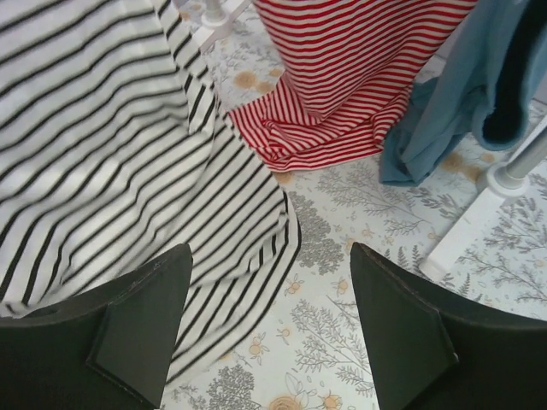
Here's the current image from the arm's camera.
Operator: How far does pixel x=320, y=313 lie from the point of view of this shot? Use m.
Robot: about 0.416 meters
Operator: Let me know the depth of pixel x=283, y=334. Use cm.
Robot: about 40.8 centimeters
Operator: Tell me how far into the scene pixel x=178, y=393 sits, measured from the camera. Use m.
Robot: about 0.386 meters
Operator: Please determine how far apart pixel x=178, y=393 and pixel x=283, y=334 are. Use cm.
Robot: about 13.9 centimeters
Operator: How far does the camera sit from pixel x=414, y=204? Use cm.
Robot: about 47.2 centimeters
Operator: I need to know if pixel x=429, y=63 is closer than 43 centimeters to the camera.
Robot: no
